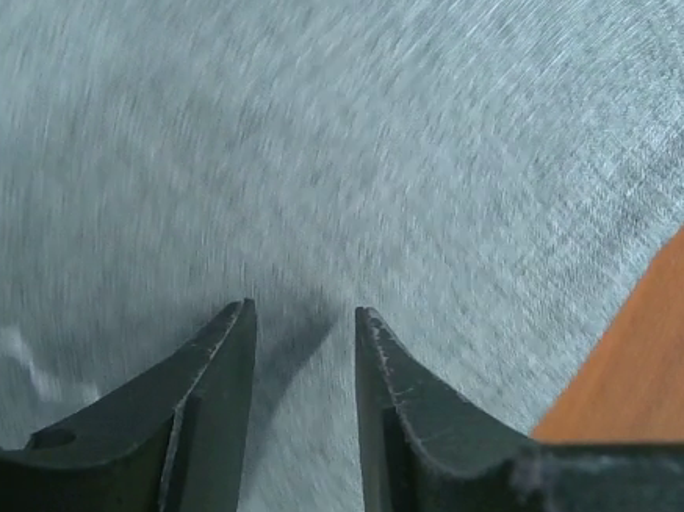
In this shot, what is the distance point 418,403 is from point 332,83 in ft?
0.31

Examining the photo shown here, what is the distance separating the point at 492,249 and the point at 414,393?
0.350 feet

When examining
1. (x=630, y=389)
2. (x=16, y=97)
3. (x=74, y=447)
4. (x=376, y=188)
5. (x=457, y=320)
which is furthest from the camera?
(x=630, y=389)

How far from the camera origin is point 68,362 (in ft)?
0.47

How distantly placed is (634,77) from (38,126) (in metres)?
0.18

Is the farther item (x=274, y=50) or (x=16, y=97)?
(x=274, y=50)

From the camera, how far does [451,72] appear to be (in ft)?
0.55

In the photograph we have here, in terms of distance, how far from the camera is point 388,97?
0.531 ft

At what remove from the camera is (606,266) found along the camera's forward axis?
0.706 ft

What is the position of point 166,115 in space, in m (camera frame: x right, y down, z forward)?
(-0.041, -0.033, 0.140)

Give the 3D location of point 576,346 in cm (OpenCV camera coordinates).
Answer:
(8.2, 3.2, 21.6)

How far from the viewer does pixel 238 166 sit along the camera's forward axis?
149 mm

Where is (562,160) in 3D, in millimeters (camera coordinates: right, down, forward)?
(70, -31, 193)

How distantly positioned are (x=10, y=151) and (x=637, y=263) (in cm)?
20.3

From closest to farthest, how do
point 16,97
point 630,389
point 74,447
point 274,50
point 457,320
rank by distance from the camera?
point 74,447
point 16,97
point 274,50
point 457,320
point 630,389

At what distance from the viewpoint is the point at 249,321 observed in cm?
14.2

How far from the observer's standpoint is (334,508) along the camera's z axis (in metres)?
0.18

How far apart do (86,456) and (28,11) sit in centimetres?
10.2

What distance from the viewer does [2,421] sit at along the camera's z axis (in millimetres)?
142

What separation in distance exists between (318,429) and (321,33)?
0.11 metres

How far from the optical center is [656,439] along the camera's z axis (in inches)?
9.84

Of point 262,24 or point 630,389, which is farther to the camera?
point 630,389

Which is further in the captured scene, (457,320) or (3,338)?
(457,320)
